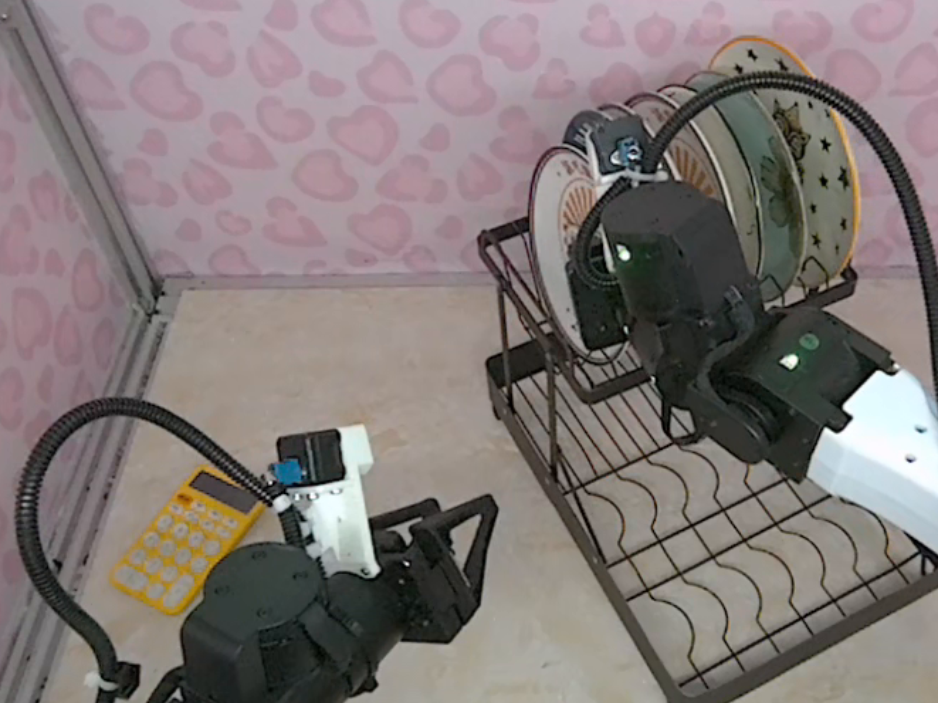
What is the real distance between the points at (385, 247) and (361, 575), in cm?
66.7
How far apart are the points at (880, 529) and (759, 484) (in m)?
0.119
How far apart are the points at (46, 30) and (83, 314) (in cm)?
30.0
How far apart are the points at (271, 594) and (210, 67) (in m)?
0.700
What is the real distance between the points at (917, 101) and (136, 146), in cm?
82.0
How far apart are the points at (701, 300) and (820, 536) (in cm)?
50.4
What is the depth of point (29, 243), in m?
1.054
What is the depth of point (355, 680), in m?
0.610
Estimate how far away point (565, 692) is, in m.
0.917
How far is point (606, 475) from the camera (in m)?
1.033
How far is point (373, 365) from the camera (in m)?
1.170
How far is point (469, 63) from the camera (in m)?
1.054
